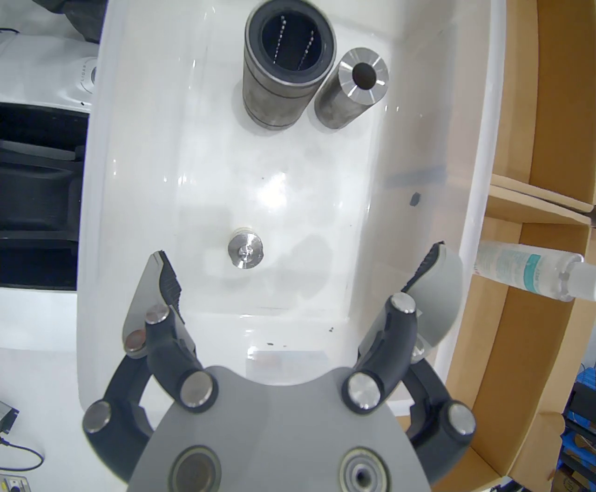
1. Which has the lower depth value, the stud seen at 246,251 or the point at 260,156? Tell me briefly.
Should be the stud seen at 246,251.
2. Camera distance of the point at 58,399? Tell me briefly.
I'd estimate 41 centimeters.
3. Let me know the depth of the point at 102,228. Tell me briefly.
Close to 9 centimeters.
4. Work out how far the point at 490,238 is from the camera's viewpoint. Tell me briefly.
Somewhere near 25 centimeters.
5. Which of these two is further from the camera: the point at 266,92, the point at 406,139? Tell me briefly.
I think the point at 406,139.
